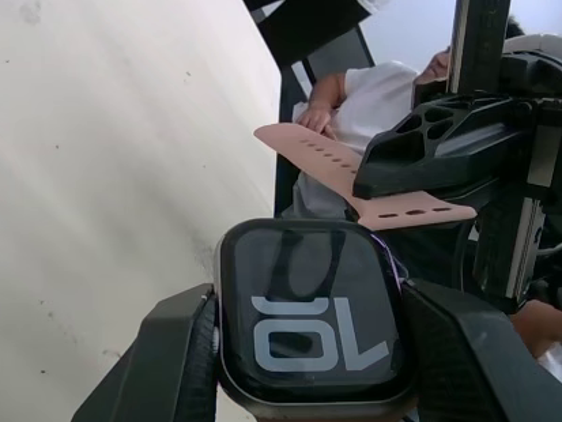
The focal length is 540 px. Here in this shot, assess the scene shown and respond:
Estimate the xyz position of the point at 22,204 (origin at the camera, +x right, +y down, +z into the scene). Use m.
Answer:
(-0.090, -0.002, 0.185)

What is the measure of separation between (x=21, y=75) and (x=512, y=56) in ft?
0.607

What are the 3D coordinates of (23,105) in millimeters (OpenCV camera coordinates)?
(-101, -41, 210)

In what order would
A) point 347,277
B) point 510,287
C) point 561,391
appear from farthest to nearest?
1. point 510,287
2. point 347,277
3. point 561,391

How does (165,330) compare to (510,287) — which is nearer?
(165,330)

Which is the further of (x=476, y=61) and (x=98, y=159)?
(x=98, y=159)

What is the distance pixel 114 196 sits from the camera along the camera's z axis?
24.1 cm

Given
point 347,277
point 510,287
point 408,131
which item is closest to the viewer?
point 347,277

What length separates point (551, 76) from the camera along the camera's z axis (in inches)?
6.86

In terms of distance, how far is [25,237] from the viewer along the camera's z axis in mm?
180

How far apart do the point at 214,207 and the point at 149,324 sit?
0.844ft

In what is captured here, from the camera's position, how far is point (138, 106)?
30.1 centimetres

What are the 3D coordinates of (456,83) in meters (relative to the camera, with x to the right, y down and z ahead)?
(0.057, -0.041, 0.179)

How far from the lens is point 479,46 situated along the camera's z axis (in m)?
0.170

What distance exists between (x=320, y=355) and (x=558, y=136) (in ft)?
0.387

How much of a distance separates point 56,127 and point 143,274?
0.072m

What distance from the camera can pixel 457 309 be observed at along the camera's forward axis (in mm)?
80

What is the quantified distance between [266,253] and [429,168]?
2.16 inches

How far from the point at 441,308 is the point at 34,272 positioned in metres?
0.143

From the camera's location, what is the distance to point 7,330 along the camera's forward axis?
156 millimetres

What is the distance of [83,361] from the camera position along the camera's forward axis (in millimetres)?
179

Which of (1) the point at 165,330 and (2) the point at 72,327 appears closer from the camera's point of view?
(1) the point at 165,330

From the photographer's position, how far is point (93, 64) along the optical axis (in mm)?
275
